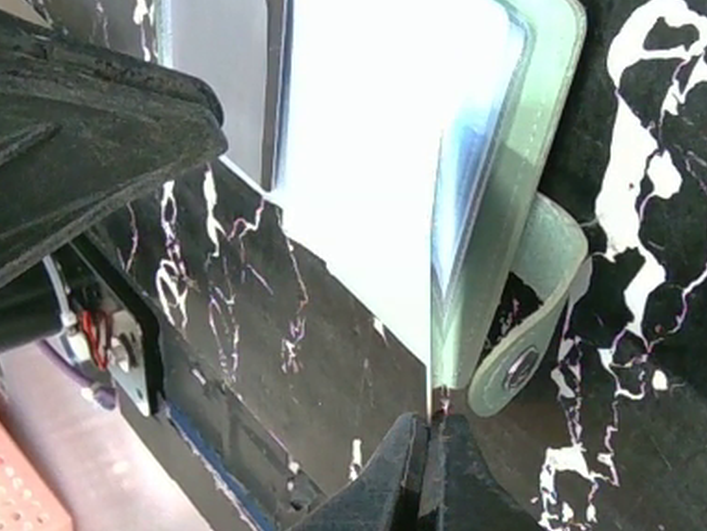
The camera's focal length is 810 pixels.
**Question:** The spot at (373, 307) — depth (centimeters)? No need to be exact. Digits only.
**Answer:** 23

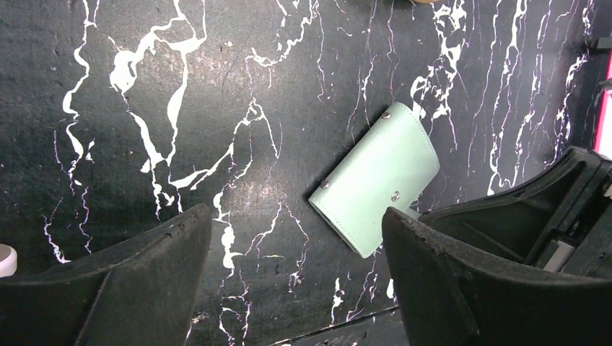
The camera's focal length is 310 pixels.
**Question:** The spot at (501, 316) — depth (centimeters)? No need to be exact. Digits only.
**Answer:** 6

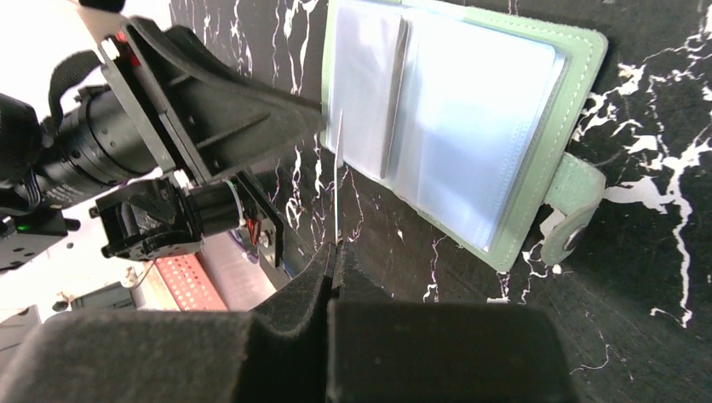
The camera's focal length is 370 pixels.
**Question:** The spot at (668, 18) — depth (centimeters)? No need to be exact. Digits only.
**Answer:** 11

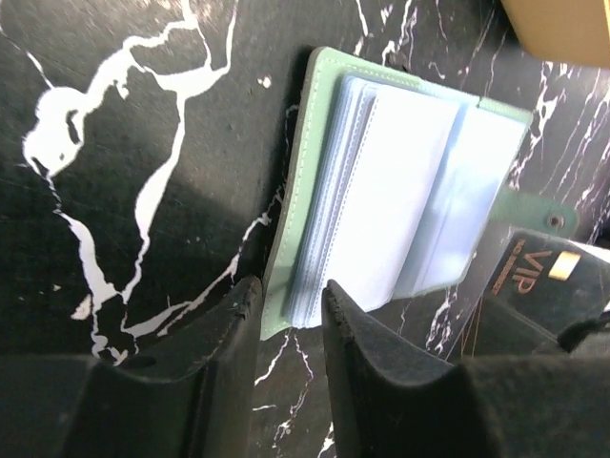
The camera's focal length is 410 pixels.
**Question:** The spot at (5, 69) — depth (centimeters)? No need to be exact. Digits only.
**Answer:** 8

